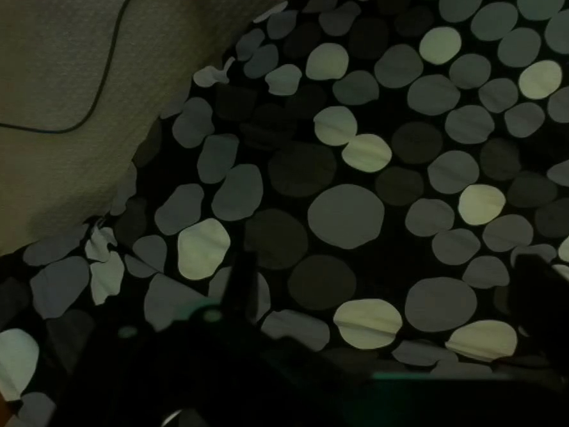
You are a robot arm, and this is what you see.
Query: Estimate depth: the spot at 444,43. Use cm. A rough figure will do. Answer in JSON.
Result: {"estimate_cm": 51}
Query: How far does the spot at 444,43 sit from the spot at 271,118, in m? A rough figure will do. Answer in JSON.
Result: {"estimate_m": 0.22}
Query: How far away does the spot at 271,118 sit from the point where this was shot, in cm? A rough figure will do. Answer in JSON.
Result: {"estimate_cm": 60}
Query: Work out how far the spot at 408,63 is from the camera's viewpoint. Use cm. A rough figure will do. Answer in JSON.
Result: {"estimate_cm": 53}
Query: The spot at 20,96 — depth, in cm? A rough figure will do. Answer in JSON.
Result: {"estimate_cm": 132}
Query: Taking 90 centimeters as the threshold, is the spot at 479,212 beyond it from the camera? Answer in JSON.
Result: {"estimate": false}
